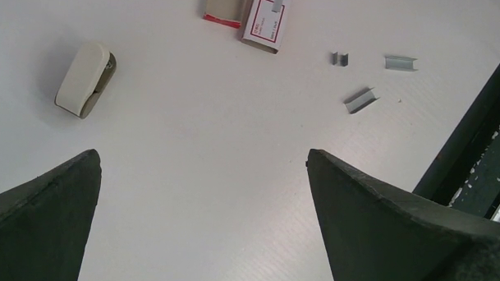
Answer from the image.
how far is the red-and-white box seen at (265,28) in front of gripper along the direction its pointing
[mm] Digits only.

209

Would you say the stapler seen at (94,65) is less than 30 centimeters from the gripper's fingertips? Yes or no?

Yes.

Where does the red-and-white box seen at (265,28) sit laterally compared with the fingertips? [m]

right by 0.059

